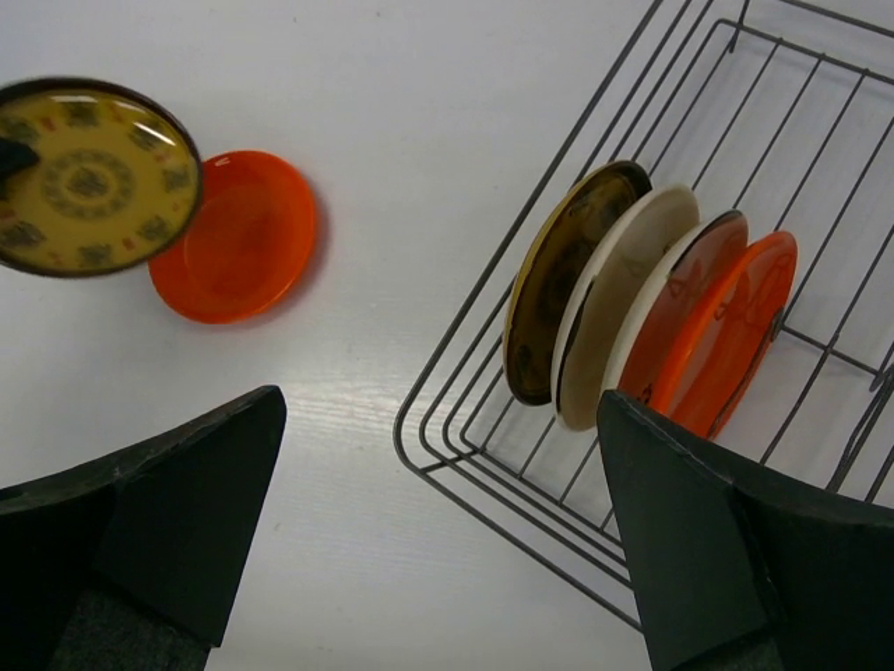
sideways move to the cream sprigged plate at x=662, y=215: right 10.6 cm
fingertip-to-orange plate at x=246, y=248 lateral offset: left 17.2 cm
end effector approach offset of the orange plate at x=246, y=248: 26.1 cm
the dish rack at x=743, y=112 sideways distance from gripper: right 21.4 cm
